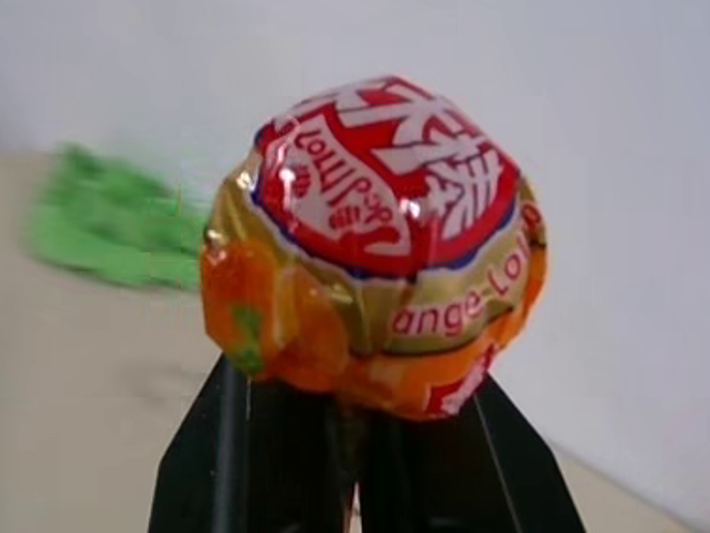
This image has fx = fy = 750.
what is distance of the lollipop at <375, 249> to the camera
Give it in millimetres. -> 61 millimetres.
In three-dimensional space, how far apart are the lollipop at <375, 249> and pixel <511, 481>, in millimetres? -> 23 millimetres.
What's the camera's distance to pixel <383, 311>, in millimetres? -> 62 millimetres.
Roughly how far is pixel <400, 215> from pixel <336, 298> in the actual scene, in millimetres? -> 9 millimetres.
Is pixel <409, 498> more than 100 millimetres from where the picture was taken? -> No.
Distance of pixel <400, 215> from the lens, in millimetres? -> 62 millimetres.
